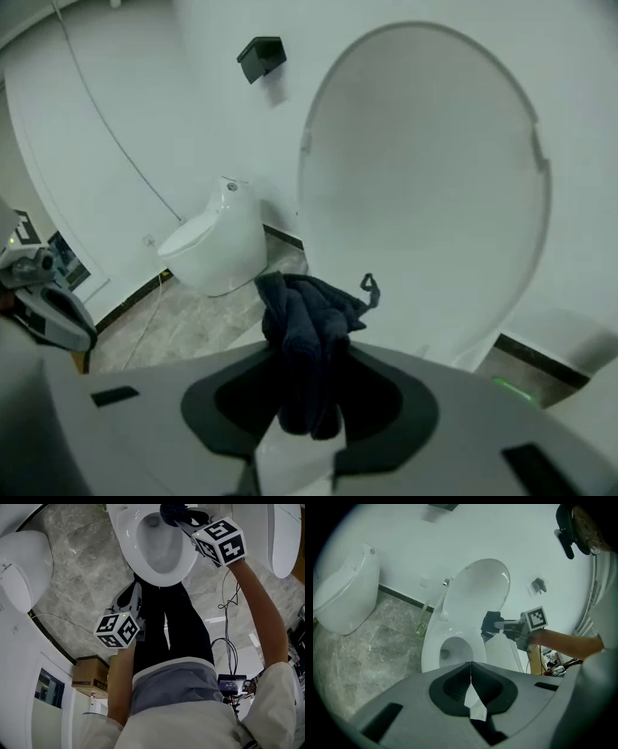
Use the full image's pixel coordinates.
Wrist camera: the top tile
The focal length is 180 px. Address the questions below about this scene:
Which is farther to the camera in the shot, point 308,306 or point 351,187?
point 351,187

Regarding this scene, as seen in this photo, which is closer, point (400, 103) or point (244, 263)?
point (400, 103)

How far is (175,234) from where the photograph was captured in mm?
920

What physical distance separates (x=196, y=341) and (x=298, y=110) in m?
1.218

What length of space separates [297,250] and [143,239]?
51.87 inches

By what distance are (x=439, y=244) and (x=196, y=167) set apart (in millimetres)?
1714

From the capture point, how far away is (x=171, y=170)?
47.04 inches

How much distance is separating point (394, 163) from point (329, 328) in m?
0.192

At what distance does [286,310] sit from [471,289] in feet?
0.668

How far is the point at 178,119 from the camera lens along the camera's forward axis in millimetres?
1080

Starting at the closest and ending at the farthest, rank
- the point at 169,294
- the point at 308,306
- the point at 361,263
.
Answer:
the point at 308,306, the point at 361,263, the point at 169,294

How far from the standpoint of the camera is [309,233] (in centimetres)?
34.0

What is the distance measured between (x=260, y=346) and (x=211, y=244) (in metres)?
0.896

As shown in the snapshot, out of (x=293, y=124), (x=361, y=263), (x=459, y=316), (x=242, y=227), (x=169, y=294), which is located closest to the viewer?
(x=459, y=316)

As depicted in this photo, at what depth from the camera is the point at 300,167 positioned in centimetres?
28.4

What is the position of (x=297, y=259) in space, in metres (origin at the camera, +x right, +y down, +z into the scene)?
(-0.078, 0.078, 1.171)

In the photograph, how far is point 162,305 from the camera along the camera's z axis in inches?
44.24

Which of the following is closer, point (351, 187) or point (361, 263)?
point (351, 187)

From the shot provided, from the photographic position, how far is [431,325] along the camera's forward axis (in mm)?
213

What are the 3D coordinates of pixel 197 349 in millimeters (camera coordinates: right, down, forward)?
(-597, 534, 787)

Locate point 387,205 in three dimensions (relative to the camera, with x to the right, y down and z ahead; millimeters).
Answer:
(99, -55, 213)

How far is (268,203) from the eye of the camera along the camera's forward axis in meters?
1.232

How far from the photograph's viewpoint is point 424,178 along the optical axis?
16.7 cm
